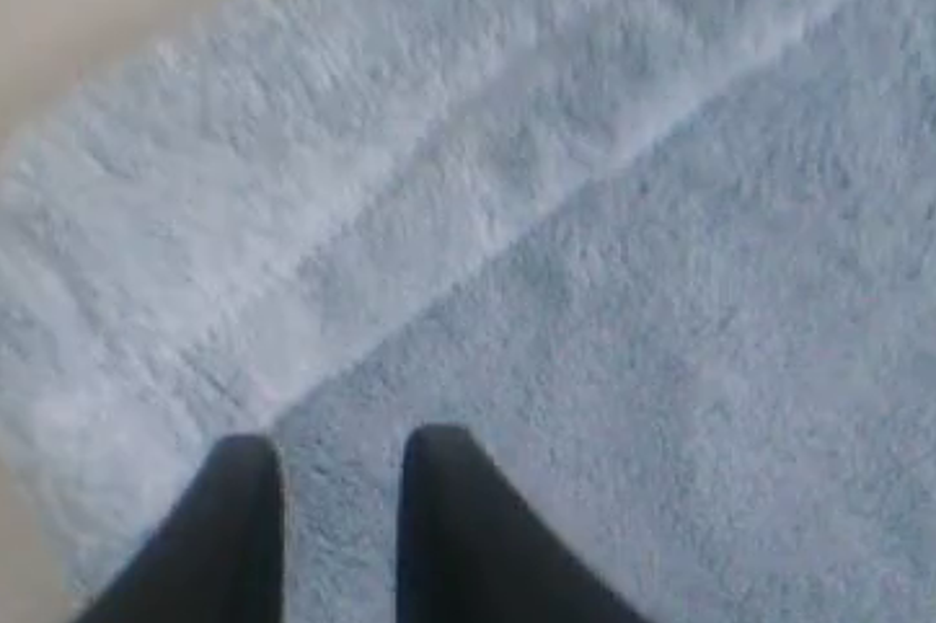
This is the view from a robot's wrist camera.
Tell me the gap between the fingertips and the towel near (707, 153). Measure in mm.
105 mm
